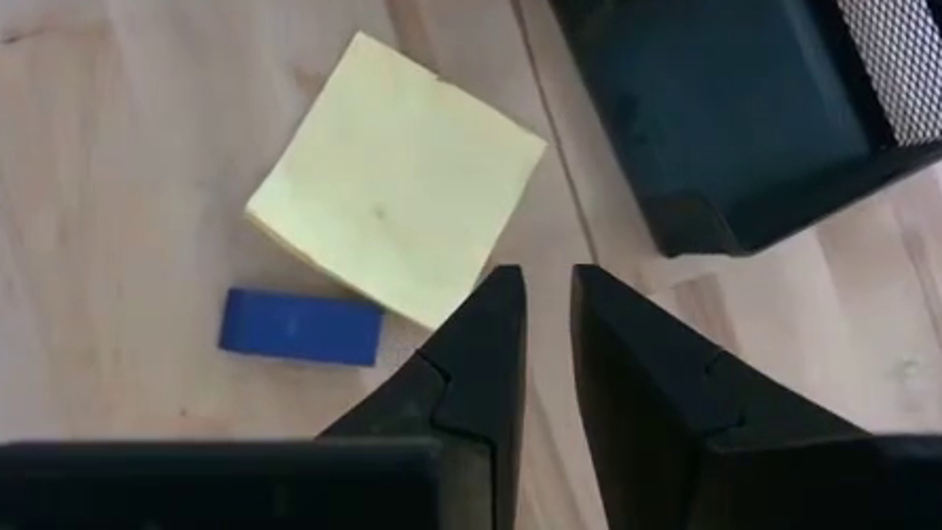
- the small blue block length: 0.05 metres.
- the organizer depth from viewpoint: 0.26 metres.
- true width of the yellow sticky note: 0.08 metres.
- distance camera to the yellow sticky note: 0.23 metres.
